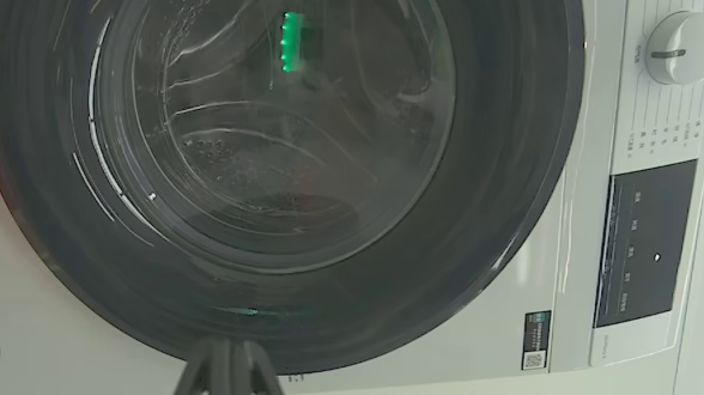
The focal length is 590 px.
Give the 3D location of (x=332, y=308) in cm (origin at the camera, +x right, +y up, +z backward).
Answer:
(-1.6, -9.9, -52.0)

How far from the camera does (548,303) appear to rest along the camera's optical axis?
0.57m

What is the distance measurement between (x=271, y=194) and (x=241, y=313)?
0.11m

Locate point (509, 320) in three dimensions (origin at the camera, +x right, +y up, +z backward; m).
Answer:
(0.145, -0.115, -0.564)

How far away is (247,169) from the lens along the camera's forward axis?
0.53 meters

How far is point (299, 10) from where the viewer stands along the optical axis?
496 mm

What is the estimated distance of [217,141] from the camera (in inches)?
20.43

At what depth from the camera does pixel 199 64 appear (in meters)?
0.50

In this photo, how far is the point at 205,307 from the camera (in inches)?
20.21

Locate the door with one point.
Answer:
(525,140)

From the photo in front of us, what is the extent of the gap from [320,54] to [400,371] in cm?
29.5

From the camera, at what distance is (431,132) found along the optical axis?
507mm

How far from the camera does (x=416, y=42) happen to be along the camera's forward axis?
0.50m

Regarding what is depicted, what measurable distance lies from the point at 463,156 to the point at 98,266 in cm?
32.2
